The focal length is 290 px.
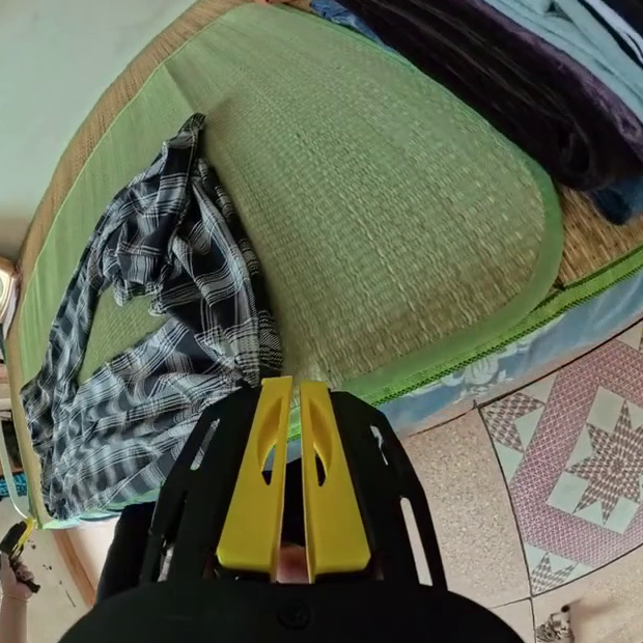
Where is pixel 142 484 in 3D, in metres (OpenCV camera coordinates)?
(-0.184, 0.159, 0.226)

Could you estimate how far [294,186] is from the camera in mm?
200

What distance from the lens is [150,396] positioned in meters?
0.229

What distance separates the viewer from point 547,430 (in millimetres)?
438

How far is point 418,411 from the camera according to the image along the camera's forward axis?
0.172 metres

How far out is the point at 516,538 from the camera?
41.4cm

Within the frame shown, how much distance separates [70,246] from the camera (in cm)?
38.7

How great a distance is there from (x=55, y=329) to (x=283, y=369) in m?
0.457

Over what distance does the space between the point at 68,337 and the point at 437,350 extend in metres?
0.500

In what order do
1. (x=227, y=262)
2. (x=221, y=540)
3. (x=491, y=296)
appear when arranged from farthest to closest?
(x=227, y=262), (x=491, y=296), (x=221, y=540)

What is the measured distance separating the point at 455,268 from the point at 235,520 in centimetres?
15.1

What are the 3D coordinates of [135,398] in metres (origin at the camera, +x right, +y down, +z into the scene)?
(-0.183, 0.068, 0.240)

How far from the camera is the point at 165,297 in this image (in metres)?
0.217

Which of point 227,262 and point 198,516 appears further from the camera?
point 227,262

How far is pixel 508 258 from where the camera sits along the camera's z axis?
137mm

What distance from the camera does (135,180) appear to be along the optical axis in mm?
262

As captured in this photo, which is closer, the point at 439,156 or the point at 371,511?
the point at 371,511

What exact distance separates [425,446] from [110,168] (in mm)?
745

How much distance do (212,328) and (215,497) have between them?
5.65 inches

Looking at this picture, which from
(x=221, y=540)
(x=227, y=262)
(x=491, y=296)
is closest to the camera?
(x=221, y=540)

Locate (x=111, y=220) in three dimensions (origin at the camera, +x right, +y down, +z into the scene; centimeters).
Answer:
(-23.9, -13.3, 28.2)

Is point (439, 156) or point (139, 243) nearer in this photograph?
point (439, 156)
